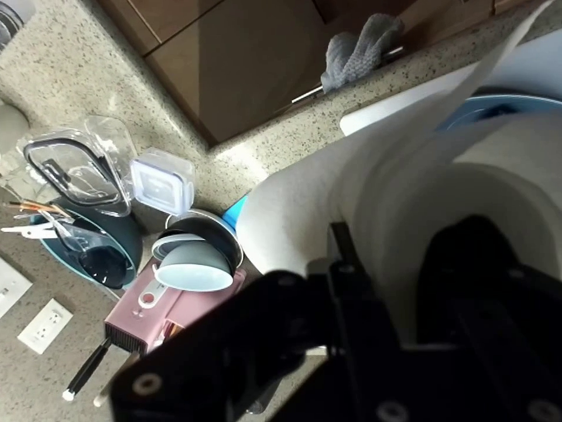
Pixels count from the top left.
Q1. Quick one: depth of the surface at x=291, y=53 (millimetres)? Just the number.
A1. 1100

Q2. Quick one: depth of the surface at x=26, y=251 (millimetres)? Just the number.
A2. 1081

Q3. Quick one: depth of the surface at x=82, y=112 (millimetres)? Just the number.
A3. 816

